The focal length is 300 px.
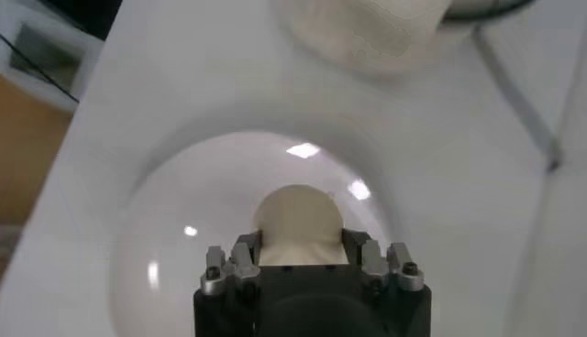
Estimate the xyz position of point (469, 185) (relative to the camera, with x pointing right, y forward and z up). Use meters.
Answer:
(0.225, 0.390, -0.015)

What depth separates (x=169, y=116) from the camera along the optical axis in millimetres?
346

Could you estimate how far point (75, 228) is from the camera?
1.072ft

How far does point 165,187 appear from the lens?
321 millimetres

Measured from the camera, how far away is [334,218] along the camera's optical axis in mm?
233

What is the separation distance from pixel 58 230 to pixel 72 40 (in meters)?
0.713

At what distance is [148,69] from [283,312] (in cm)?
32.7

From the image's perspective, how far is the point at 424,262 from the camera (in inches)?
14.79

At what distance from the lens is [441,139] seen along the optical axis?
0.388 metres

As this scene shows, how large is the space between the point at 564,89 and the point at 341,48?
327 millimetres

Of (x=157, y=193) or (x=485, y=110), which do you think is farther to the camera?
(x=485, y=110)

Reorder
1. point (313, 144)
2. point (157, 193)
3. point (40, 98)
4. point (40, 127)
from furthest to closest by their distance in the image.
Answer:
point (40, 127)
point (40, 98)
point (313, 144)
point (157, 193)

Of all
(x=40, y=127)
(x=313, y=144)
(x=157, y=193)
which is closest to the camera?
(x=157, y=193)

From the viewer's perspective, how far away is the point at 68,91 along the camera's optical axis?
2.637 feet

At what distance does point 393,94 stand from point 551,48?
0.819 ft

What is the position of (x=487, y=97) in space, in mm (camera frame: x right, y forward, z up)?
(257, 401, 102)

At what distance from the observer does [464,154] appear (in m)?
0.392

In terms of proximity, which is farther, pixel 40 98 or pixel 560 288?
pixel 40 98

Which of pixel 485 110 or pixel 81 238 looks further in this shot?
pixel 485 110

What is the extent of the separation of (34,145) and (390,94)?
1.180 metres

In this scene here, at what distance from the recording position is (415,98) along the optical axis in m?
0.386

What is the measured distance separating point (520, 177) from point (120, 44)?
52.8 centimetres

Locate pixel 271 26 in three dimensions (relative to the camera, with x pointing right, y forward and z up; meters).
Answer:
(-0.030, 0.367, 0.180)
